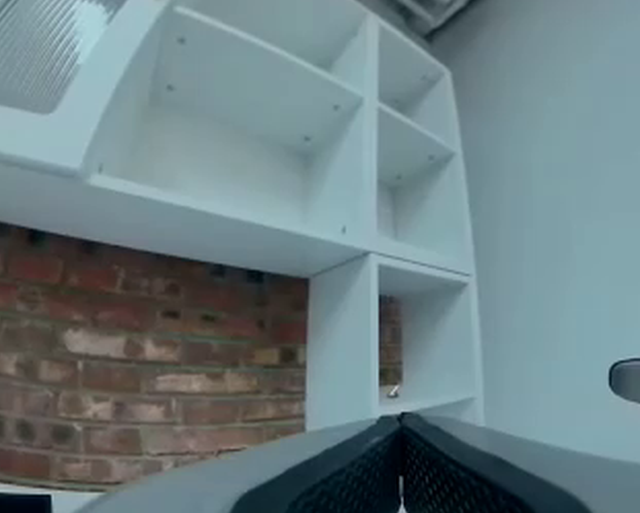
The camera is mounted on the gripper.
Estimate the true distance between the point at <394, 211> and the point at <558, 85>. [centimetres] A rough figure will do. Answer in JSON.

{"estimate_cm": 72}

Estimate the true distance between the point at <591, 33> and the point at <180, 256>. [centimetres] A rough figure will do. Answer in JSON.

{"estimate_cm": 135}

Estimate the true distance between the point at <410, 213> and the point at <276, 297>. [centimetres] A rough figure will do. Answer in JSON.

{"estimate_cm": 41}

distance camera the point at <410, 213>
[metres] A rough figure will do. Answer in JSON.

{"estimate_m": 0.81}

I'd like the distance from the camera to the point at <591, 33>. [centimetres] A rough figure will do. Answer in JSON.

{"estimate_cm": 65}

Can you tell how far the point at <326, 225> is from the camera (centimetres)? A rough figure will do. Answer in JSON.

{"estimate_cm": 61}

